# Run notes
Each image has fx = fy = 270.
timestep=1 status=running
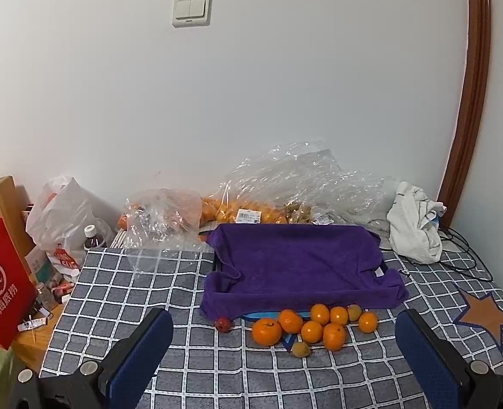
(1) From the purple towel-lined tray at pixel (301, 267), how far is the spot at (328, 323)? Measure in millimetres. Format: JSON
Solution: {"estimate_mm": 142}
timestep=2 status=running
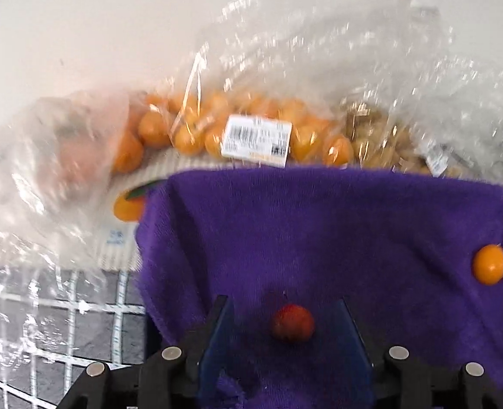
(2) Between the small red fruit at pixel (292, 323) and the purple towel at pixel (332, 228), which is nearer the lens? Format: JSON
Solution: {"estimate": "small red fruit"}
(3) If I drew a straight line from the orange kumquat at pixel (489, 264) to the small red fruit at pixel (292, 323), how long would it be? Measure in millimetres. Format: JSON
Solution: {"estimate_mm": 168}
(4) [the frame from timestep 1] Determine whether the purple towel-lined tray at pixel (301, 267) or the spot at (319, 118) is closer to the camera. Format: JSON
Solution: {"estimate": "purple towel-lined tray at pixel (301, 267)"}
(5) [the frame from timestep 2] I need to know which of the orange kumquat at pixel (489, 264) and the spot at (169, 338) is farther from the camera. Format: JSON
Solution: {"estimate": "orange kumquat at pixel (489, 264)"}
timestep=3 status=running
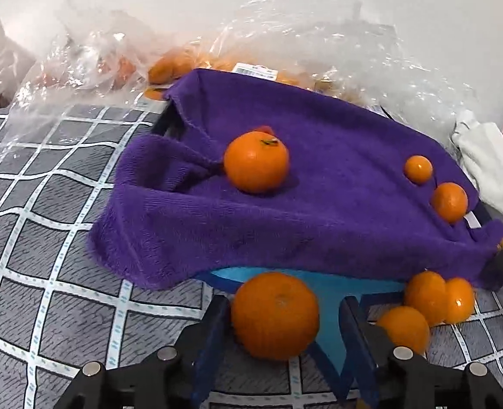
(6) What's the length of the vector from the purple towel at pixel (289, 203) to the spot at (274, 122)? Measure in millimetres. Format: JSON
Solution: {"estimate_mm": 121}
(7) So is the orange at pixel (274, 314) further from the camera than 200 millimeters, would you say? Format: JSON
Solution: {"estimate": false}
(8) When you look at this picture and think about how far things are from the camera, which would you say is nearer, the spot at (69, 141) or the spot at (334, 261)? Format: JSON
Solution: {"estimate": "spot at (334, 261)"}
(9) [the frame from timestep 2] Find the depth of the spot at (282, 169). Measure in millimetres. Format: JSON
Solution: {"estimate_mm": 181}
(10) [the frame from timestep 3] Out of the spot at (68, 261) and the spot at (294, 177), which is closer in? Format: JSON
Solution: {"estimate": "spot at (68, 261)"}
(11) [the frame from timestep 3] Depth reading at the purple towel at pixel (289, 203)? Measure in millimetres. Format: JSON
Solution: {"estimate_mm": 179}
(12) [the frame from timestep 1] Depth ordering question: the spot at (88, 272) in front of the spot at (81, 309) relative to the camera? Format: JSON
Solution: {"estimate": false}
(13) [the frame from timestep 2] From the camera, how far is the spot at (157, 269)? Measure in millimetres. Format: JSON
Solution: {"estimate_mm": 137}
